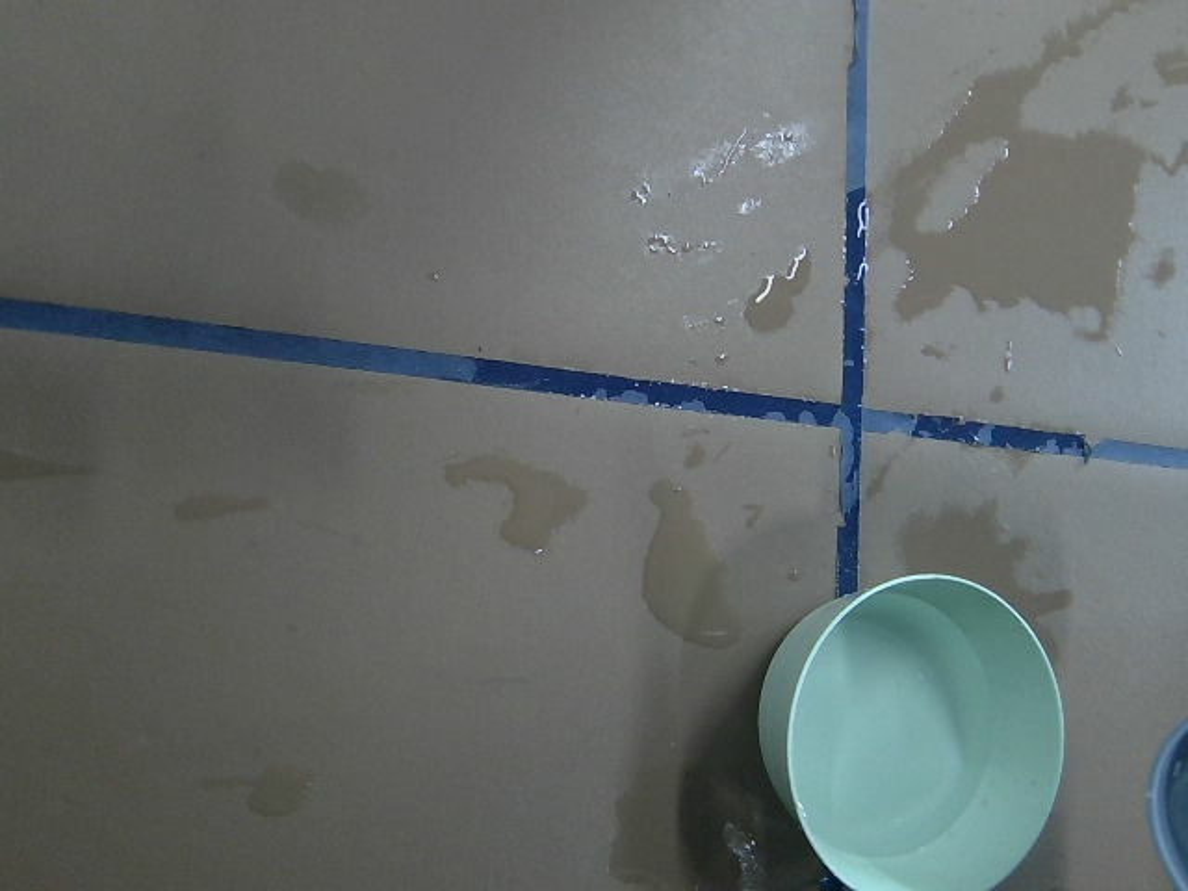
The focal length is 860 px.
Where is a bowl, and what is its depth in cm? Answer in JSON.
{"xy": [914, 719], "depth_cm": 35.3}
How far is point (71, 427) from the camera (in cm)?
28.1
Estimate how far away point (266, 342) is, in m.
0.300
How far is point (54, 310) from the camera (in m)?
0.282
